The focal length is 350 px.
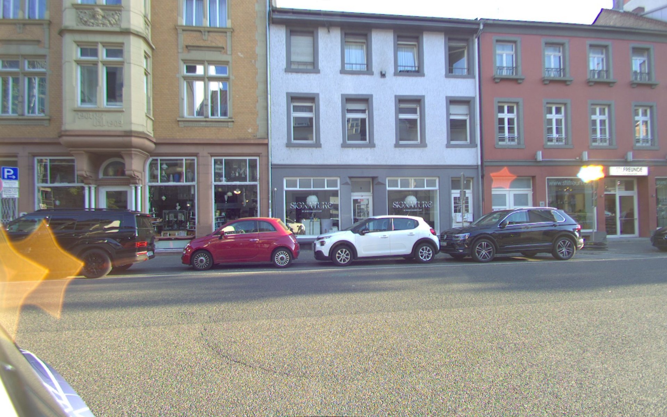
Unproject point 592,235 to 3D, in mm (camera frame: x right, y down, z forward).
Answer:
(12139, 1251, 15917)

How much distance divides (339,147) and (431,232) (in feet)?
19.3

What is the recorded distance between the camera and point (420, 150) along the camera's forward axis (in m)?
15.1

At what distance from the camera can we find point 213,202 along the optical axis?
46.8 feet

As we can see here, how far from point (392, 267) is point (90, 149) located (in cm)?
1126

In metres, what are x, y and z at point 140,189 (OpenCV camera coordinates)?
(-7.33, -0.69, 13.55)

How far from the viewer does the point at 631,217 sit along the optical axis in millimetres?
17203

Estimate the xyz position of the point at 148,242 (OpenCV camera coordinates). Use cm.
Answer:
(-505, 95, 976)

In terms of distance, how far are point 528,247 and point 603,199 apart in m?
8.83

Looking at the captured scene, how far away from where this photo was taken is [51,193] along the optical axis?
48.2 ft

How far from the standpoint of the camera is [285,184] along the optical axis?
47.4 feet

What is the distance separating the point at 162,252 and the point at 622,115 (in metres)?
21.5

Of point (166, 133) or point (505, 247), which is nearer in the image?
point (505, 247)

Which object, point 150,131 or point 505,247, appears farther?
point 150,131

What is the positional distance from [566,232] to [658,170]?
1032cm

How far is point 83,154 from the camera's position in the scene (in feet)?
41.1

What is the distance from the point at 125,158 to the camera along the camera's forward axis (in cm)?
1280

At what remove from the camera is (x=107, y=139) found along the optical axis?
12.3 m

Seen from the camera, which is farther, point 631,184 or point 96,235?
point 631,184

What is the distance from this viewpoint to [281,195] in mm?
14278

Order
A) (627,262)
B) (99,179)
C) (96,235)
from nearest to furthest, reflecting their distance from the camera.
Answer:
(96,235) → (627,262) → (99,179)

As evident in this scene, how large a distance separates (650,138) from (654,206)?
3251mm

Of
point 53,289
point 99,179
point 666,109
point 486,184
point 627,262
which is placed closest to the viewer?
point 53,289
